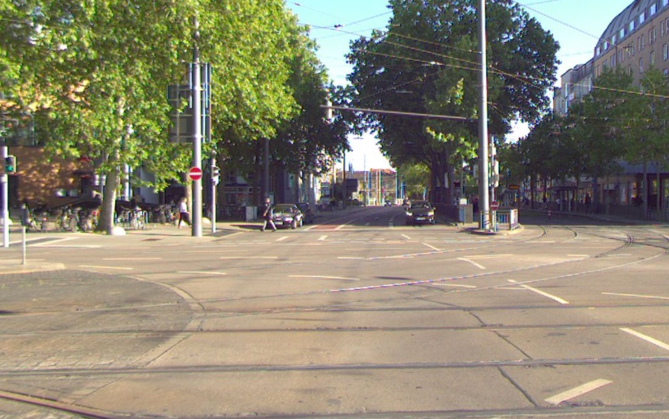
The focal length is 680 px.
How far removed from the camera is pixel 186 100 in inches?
1252

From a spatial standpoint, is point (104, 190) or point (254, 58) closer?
point (104, 190)

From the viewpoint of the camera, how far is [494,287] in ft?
30.8

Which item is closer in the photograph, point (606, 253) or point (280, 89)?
point (606, 253)

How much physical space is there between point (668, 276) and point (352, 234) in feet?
32.0

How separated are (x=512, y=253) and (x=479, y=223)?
410 inches

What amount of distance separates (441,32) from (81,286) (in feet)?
147

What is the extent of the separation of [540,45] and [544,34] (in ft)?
9.09

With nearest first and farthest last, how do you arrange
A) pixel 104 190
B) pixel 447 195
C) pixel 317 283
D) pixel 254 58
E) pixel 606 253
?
pixel 317 283 < pixel 606 253 < pixel 104 190 < pixel 254 58 < pixel 447 195

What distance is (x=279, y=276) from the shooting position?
10.5 m

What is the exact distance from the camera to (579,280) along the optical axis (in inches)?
391

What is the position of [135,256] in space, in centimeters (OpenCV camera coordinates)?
(-376, 86, 1341)

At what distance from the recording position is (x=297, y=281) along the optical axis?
9.89 m

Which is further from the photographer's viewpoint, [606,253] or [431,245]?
[431,245]

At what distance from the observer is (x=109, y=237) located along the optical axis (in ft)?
57.1

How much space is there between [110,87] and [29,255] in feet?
68.5

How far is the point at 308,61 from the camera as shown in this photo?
201ft

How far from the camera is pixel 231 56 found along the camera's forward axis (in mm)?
33531

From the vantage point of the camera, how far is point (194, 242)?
16258 mm

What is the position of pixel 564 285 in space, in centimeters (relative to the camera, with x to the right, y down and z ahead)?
(330, 104, 943)

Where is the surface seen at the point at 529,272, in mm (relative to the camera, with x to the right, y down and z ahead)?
(3169, 966, 10700)

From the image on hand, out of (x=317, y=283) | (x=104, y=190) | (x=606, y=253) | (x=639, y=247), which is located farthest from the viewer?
(x=104, y=190)

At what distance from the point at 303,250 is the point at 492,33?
4307 centimetres
